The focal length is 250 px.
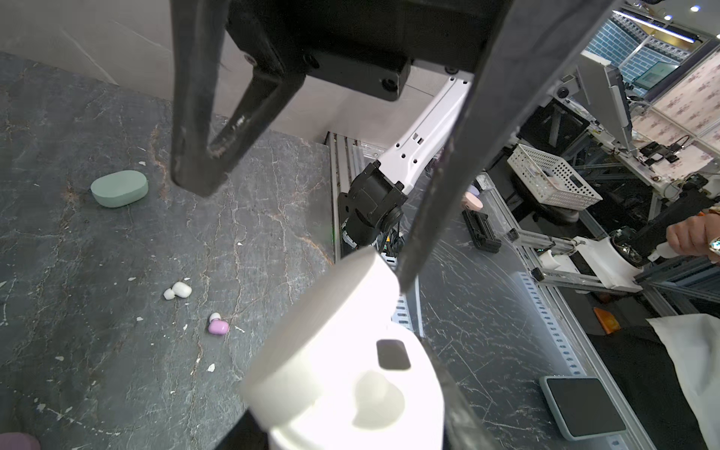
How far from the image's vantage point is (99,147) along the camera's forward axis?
0.396 m

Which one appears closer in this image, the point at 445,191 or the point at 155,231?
the point at 445,191

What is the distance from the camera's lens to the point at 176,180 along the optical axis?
0.266 ft

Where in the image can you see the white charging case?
(342,351)

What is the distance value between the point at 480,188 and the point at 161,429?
83.2cm

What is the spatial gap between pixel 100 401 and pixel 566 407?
62.0 centimetres

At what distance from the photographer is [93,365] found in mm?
251

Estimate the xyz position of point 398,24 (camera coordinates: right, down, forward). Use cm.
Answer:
(1.4, -6.5, 9.2)

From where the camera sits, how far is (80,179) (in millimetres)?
355

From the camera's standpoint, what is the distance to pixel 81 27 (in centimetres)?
46.9

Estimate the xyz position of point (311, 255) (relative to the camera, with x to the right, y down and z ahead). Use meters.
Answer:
(-0.081, 0.067, 0.424)

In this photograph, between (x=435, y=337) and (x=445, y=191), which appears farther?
(x=435, y=337)

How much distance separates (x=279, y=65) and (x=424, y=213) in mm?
90

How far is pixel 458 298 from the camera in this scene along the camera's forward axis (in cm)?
49.0

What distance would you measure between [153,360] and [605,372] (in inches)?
31.06

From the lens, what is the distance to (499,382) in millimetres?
413

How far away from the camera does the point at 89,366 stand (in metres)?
0.249
